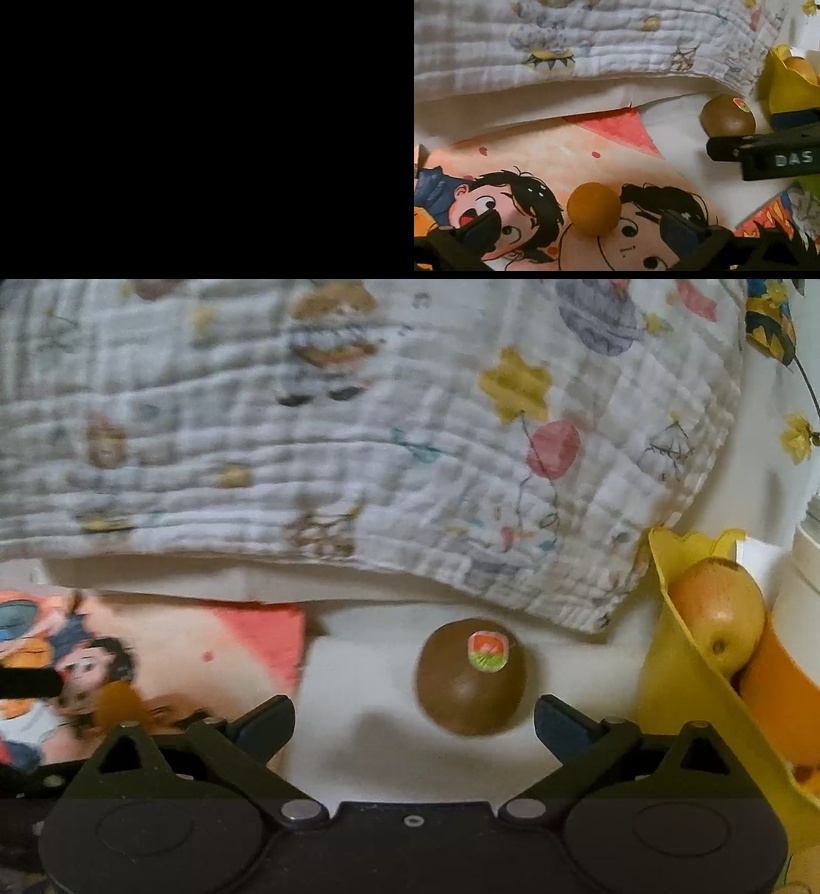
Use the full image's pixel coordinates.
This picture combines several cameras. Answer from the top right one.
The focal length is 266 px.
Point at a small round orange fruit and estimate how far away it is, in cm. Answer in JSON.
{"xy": [594, 208], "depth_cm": 15.8}
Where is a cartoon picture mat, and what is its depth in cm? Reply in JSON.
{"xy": [520, 158], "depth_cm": 21.1}
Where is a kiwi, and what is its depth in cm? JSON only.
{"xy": [728, 115], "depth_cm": 24.0}
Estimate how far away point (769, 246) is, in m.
0.072
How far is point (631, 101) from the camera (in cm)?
23.2
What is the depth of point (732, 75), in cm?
24.6
